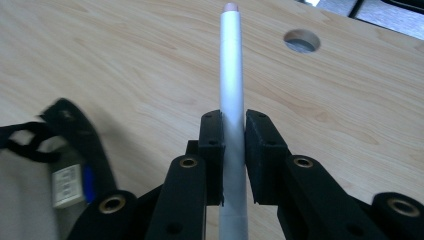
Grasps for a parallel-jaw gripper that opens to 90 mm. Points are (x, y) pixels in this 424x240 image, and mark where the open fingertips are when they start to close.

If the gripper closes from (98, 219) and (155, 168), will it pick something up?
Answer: No

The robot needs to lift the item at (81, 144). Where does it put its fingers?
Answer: [[67, 163], [113, 128]]

